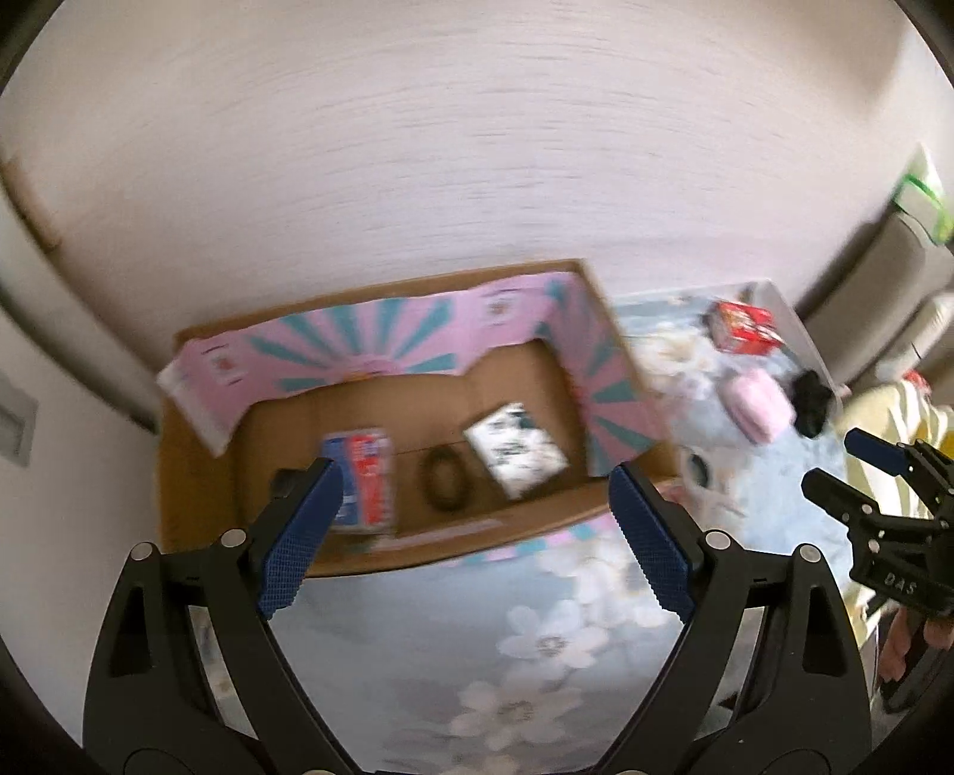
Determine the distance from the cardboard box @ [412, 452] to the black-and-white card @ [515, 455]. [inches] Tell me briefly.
Close to 3.2 in.
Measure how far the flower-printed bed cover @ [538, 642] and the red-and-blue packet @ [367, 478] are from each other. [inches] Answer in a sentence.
They're about 7.2 in apart.
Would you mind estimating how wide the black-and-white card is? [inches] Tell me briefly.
2.2 in, roughly.
